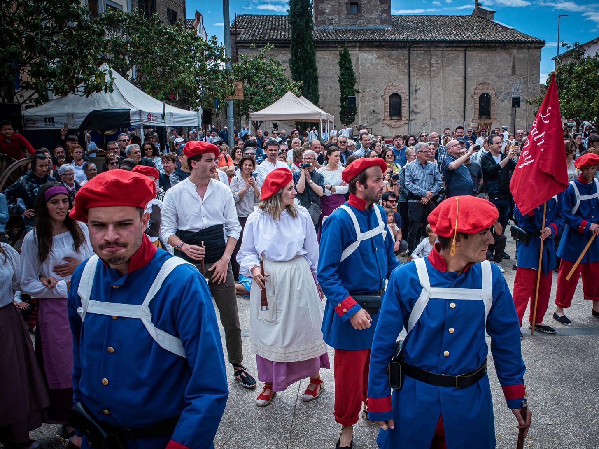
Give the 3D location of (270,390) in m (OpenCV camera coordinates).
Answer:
(-0.25, 1.46, 4.21)

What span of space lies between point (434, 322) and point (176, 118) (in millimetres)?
14193

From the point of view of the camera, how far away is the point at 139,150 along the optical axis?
1000 cm

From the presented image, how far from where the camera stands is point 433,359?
2.25 m

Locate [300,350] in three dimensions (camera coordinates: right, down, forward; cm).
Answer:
(2, 106, 400)

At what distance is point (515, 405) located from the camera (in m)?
2.25

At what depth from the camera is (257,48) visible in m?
37.2

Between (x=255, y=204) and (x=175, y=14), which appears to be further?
(x=175, y=14)

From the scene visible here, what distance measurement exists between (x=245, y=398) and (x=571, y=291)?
4196mm

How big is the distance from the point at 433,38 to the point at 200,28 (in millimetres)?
19559

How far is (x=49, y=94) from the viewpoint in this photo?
51.1 feet

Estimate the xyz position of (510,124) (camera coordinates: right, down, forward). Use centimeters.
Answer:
(1776, -842, 3899)

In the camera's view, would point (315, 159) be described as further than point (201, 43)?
No

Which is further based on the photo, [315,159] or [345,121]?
[345,121]

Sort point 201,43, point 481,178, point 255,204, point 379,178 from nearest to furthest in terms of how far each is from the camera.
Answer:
point 379,178 < point 255,204 < point 481,178 < point 201,43

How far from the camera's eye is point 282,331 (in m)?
3.98

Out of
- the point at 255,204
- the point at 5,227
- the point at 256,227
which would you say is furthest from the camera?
the point at 255,204

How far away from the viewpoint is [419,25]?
41333 millimetres

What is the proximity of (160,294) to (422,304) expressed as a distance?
119cm

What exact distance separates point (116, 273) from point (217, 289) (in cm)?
254

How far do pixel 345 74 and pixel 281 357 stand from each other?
3492 centimetres

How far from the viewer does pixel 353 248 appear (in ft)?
11.2

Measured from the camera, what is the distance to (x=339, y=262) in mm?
3397
